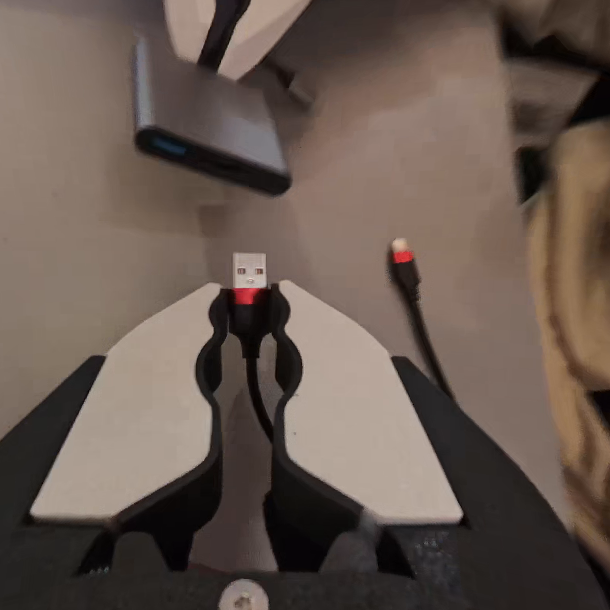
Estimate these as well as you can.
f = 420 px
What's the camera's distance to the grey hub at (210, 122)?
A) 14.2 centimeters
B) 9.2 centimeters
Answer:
A
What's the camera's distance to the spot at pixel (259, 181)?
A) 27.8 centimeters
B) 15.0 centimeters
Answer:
B
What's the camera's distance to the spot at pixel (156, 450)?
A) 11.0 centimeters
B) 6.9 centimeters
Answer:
B
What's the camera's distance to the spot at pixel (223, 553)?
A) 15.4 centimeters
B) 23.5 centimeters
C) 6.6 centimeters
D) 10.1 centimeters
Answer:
A
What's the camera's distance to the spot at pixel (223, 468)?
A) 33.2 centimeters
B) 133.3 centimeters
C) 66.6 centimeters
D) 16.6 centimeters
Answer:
D
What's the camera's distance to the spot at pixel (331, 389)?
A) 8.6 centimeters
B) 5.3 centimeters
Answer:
A
